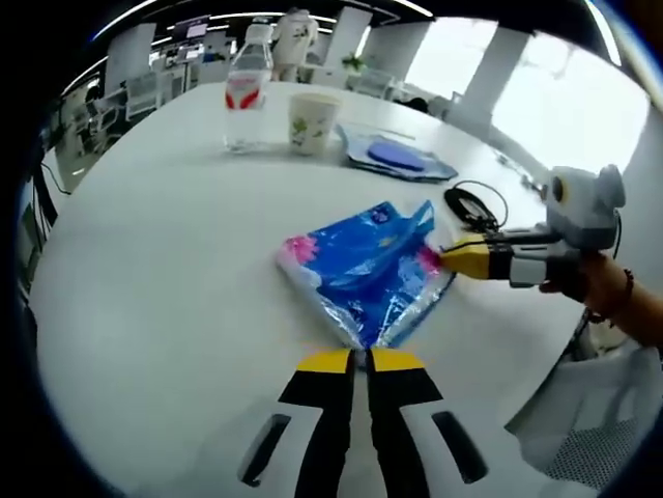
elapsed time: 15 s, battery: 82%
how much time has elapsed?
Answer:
15 seconds
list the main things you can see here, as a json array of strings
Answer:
["white table", "blue plastic package", "plastic bottle", "paper cup", "black cable", "flat packet with a blue oval", "gripper jaws with yellow tips", "second hand-held gripper", "person's arm", "chairs", "windows"]
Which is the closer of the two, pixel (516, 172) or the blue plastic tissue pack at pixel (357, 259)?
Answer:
The blue plastic tissue pack at pixel (357, 259).
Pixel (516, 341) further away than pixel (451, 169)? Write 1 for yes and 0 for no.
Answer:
0
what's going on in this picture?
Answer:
two grippers with yellow tips are at a shiny blue plastic package on a white table in an office, with a bottle, a cup and a cable nearby.
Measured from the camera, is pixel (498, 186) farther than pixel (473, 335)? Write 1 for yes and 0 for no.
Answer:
1
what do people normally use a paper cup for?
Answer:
it's used for holding drinks.
